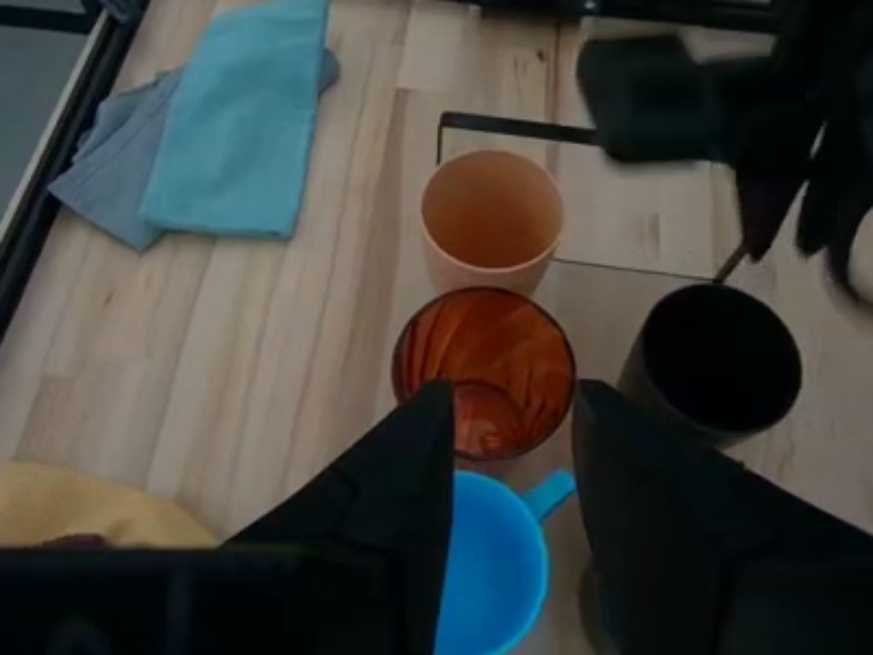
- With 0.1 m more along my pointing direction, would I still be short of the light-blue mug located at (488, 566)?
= yes
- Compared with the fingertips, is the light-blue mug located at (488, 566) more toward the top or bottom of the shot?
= bottom
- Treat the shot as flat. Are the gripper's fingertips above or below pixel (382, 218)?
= below
